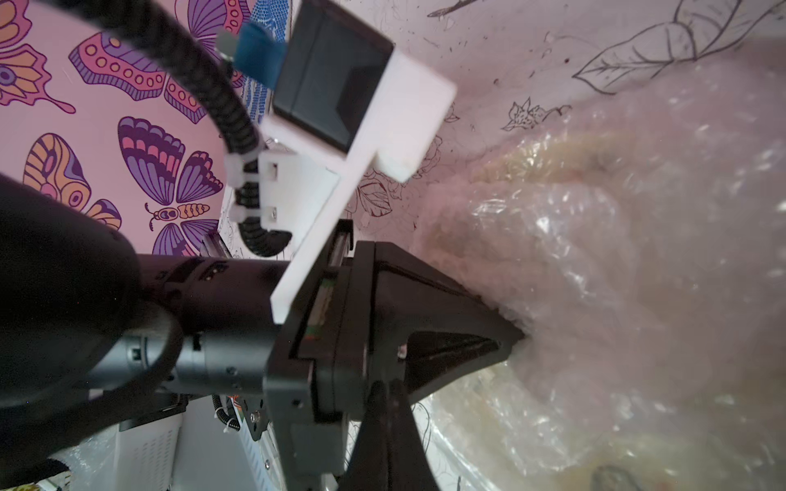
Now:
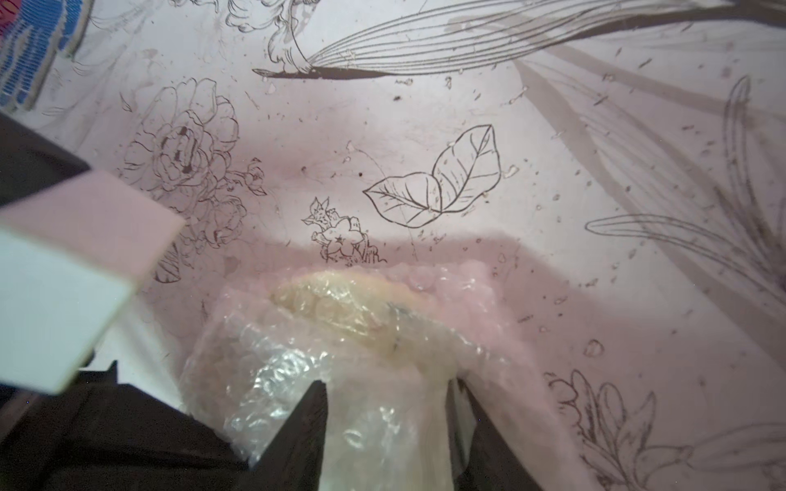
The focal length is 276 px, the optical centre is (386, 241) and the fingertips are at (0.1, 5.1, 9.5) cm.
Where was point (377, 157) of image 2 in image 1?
[587, 34]
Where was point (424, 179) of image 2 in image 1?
[662, 31]
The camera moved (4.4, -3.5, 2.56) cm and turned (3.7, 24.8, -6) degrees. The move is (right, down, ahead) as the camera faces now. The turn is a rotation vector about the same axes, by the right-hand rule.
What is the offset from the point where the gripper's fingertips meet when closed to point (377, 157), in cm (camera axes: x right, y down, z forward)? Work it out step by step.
In image 1: (587, 34)
Lens distortion: small
With the camera's turn undone = (587, 34) rotated by (-3.7, -24.8, 6) degrees = (451, 106)
Parallax in x = 451 - 377 = 74 px
Pixels from centre = 451 - 386 = 65 px
Depth = (focal length * move right - pixels from centre * move ahead) / parallax = (276 * 4.4 - 65 * 2.56) / 74 = (1214.4 - 166.4) / 74 = 1048 / 74 = 14.2 cm
Right of the camera: about -0.5 cm
Down from the camera: about -4.0 cm
Offset = (right, down, depth) - fingertips = (-0.5, -4.0, 14.2) - (0.1, 5.1, 9.5) = (-0.6, -9.1, 4.7) cm
Would closing now pinch that exact spot? no
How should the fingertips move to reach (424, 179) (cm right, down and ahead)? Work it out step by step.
In image 1: (662, 31)
Lens distortion: small
With the camera's turn undone = (662, 31) rotated by (-3.7, -24.8, 6) degrees = (495, 121)
Parallax in x = 495 - 424 = 71 px
Pixels from centre = 495 - 386 = 109 px
Depth = (focal length * move right - pixels from centre * move ahead) / parallax = (276 * 4.4 - 109 * 2.56) / 71 = (1214.4 - 279.04) / 71 = 935.36 / 71 = 13.2 cm
Right of the camera: about 1.8 cm
Down from the camera: about -2.7 cm
Offset = (right, down, depth) - fingertips = (1.8, -2.7, 13.2) - (0.1, 5.1, 9.5) = (1.7, -7.8, 3.7) cm
Would closing now pinch that exact spot? no
